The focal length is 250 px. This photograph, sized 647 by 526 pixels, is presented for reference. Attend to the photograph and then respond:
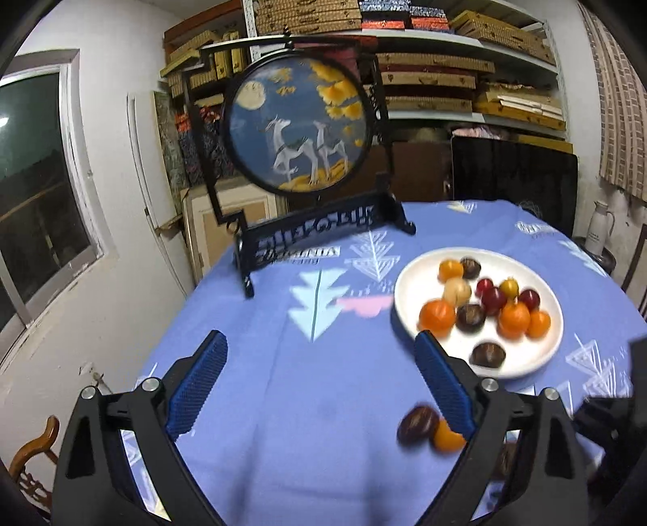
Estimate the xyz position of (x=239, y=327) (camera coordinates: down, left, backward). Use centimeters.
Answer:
(9.2, 12.1, -35.2)

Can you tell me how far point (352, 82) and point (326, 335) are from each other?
477 mm

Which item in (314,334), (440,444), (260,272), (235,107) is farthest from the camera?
(260,272)

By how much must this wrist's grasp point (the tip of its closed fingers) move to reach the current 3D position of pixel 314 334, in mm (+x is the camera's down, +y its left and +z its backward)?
(56, 7, -192)

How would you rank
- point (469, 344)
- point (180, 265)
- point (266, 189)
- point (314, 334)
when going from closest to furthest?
point (469, 344), point (314, 334), point (266, 189), point (180, 265)

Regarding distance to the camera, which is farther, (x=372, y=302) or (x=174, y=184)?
(x=174, y=184)

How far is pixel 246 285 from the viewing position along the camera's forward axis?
416 mm

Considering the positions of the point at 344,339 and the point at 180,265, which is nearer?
the point at 344,339

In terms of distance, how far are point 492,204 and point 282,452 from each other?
0.812m

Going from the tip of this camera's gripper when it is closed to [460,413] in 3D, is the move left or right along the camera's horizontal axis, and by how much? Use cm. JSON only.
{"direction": "right", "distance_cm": 4.6}

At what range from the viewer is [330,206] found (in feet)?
1.662

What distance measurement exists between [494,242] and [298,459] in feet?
1.739

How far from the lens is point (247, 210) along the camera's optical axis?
126.2 cm

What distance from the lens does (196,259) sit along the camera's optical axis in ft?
4.585

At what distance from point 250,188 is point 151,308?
850 millimetres

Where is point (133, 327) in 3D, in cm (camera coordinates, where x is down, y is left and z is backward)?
(31.4, 94.6, -97.0)

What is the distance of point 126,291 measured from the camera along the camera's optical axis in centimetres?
96.1

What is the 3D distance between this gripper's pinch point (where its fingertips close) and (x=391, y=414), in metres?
0.154

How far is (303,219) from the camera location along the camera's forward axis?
0.491 meters

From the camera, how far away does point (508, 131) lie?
3.221 feet

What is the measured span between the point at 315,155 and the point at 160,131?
126.5 centimetres

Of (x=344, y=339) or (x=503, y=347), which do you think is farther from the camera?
(x=344, y=339)

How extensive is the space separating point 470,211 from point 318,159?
1.491ft

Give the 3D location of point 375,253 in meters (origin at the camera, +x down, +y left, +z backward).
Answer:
(-0.025, -0.109, -0.486)

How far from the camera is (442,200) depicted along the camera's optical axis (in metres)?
1.168

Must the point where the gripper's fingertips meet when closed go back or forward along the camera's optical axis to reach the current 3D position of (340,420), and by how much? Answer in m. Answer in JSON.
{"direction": "forward", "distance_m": 0.082}

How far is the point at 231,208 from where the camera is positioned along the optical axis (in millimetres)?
1269
